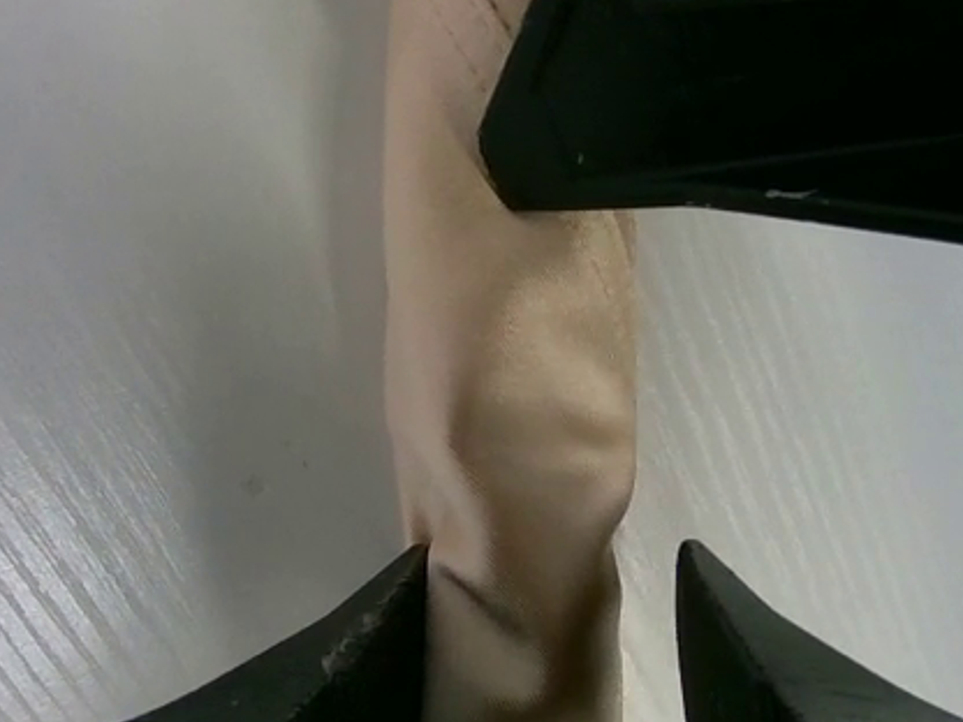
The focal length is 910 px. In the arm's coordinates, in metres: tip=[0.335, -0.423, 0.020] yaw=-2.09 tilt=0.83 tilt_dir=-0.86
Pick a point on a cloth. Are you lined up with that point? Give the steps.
Cloth: at (508, 306)
Going straight down, the gripper lands at: (544, 549)
Gap right in the image ≈ -0.012 m
Gap up in the image ≈ 0.039 m
Image right, in the arm's axes = (cos(yaw), sin(yaw)) = (cos(-2.09), sin(-2.09)) = (-0.496, -0.868)
Image up, in the arm's axes = (-sin(yaw), cos(yaw)) = (0.868, -0.496)
Move = gap right × image right + gap up × image up = -0.012 × (-0.496, -0.868) + 0.039 × (0.868, -0.496) = (0.040, -0.009) m
Target = tip + move = (0.335, -0.423) + (0.040, -0.009) = (0.375, -0.432) m
Length of the move = √(0.040² + (-0.009)²) = 0.041 m
Lined up (within 0.02 m)? 0.041 ≥ 0.02, so no
